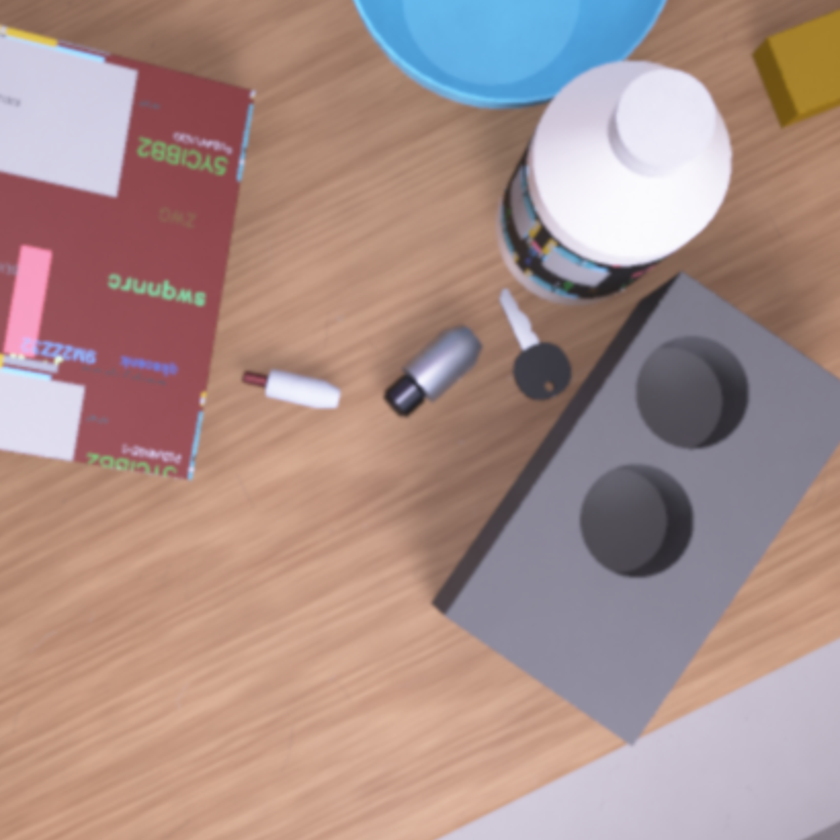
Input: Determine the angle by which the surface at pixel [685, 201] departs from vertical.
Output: 37°.
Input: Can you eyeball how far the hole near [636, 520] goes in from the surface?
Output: 3.6 cm.
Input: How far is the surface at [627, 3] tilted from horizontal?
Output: 63°.
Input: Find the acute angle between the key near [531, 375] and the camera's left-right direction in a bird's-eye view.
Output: 65°.
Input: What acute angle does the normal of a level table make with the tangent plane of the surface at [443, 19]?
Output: 90°.
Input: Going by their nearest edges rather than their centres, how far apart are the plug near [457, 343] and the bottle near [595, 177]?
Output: 3.1 cm.
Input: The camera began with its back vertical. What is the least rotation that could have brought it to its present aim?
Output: 84°.
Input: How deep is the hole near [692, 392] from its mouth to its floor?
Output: 3.1 cm.
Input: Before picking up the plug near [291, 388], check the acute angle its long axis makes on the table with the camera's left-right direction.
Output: 13°.
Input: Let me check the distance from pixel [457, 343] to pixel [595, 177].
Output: 10.8 cm.
